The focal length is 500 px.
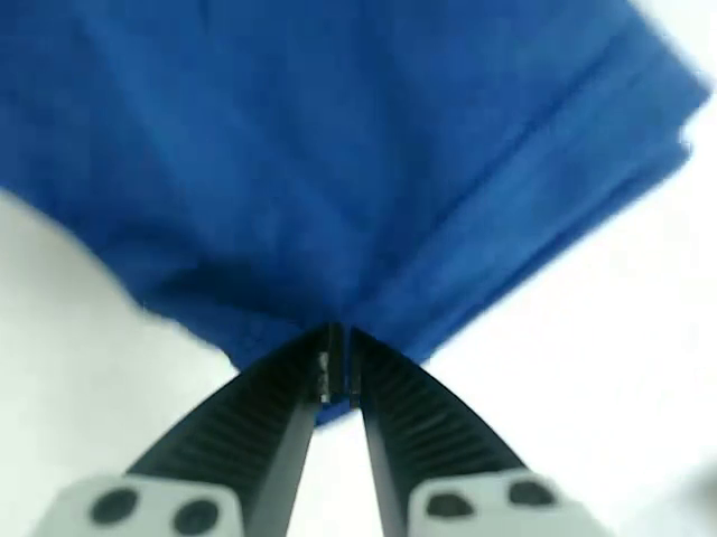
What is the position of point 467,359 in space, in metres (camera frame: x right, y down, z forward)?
(0.034, 0.032, 0.176)

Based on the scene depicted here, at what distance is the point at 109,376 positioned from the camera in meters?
0.19

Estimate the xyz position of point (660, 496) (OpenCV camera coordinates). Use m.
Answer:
(0.115, 0.091, 0.201)

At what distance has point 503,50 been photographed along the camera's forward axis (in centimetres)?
13.2

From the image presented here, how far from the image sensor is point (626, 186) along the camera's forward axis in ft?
0.47

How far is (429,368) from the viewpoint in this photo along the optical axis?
178mm

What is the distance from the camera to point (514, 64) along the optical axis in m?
0.13

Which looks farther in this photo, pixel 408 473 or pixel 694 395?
pixel 694 395

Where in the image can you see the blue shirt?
[337,168]

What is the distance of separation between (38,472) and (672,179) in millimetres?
260

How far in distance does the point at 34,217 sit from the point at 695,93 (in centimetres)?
19.5

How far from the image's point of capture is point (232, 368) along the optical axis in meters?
0.18

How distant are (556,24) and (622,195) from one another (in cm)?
5.1

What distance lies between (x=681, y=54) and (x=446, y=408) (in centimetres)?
11.1

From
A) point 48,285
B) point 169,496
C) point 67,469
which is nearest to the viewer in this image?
point 169,496

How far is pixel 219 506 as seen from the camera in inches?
2.81

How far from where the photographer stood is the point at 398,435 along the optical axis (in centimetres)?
9.2
